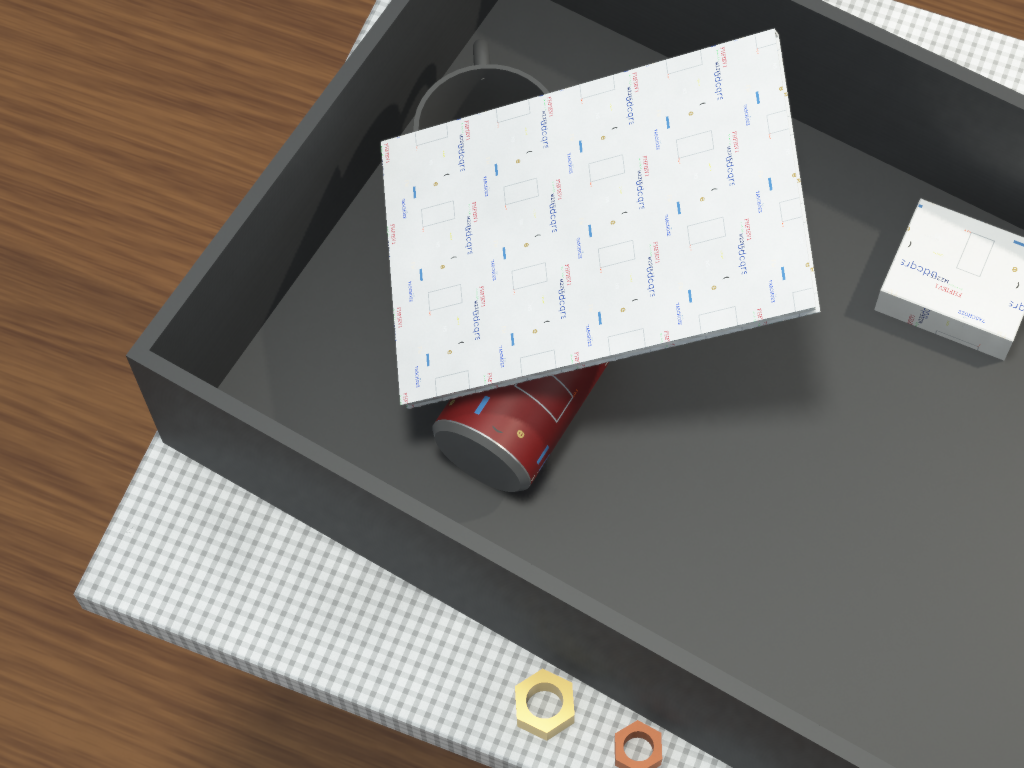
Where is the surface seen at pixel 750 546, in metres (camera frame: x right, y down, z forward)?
(0.139, 0.094, 1.205)

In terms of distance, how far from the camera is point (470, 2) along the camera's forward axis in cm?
132.5

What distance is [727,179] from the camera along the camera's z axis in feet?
3.707

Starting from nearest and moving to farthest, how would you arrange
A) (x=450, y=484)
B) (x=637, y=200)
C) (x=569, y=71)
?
(x=637, y=200) < (x=450, y=484) < (x=569, y=71)

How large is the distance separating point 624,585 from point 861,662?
14.1cm

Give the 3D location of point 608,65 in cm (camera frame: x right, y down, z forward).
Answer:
(6.3, -20.7, 134.7)

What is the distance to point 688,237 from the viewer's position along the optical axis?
1130mm

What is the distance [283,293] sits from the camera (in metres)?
1.276

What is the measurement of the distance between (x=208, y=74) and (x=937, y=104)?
1.185 meters

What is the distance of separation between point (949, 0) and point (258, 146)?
771 millimetres

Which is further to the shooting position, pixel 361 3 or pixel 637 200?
pixel 361 3

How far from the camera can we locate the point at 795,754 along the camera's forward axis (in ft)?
3.509

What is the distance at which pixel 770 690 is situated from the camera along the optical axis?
116.8 centimetres

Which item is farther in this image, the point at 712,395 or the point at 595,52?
the point at 595,52

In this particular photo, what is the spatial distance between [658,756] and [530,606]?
117 mm

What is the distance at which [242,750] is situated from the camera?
193.2 cm

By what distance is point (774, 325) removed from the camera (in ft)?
4.150
